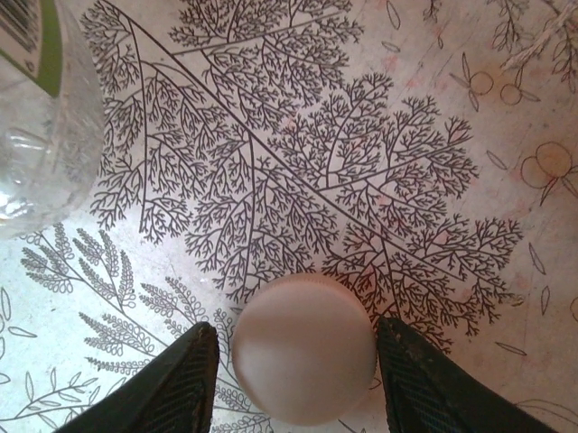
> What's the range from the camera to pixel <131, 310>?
4.2 in
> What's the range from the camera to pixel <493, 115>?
4.0 in
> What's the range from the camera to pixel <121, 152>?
4.2 in
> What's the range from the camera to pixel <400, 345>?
3.0 in
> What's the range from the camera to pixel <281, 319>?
3.6 in
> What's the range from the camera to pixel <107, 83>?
4.3 in
